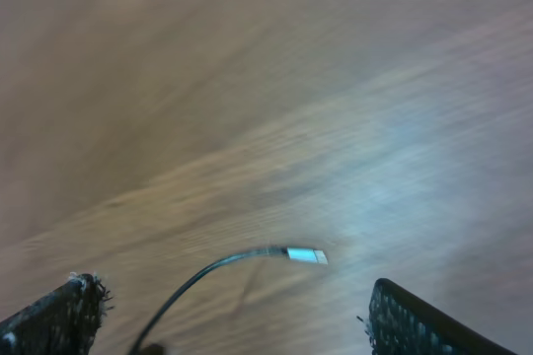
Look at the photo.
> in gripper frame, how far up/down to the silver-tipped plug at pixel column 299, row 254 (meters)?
down: 0.14
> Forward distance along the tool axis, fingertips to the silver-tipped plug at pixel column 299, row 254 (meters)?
0.19
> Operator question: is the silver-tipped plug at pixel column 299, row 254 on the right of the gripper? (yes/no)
Yes
